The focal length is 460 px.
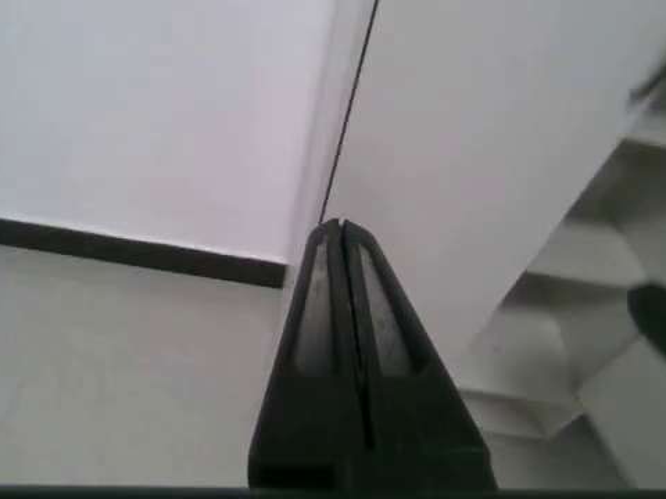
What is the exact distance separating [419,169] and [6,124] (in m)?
0.589

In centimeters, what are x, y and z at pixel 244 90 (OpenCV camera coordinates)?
(-11.9, -21.1, 59.2)

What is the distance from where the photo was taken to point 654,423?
1.819 feet

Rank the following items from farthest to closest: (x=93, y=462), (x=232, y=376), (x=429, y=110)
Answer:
(x=232, y=376) > (x=93, y=462) > (x=429, y=110)

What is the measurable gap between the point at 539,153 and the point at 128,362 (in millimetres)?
619

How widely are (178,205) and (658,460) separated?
2.397 ft

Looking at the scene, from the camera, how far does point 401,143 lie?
1.242 ft

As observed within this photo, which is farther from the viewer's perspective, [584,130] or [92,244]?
[92,244]

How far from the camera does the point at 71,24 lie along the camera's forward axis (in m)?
0.529

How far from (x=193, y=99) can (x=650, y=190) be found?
2.015 feet

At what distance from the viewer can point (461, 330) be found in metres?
0.558

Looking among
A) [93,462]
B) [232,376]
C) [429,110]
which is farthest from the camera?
[232,376]

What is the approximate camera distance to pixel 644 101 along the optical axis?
36.5 cm

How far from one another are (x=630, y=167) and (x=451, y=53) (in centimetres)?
45.4

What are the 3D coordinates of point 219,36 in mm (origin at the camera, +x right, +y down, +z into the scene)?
(-141, -263, 548)

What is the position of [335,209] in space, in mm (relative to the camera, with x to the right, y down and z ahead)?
(0, -37, 422)

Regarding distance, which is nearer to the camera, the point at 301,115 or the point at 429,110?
the point at 429,110

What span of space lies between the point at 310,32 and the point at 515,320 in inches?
20.54

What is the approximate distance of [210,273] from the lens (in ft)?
2.595

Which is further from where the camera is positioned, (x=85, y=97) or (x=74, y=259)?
(x=74, y=259)

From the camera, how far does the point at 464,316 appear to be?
0.538 metres

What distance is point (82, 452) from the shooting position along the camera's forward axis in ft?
1.889

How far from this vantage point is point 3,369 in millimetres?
619
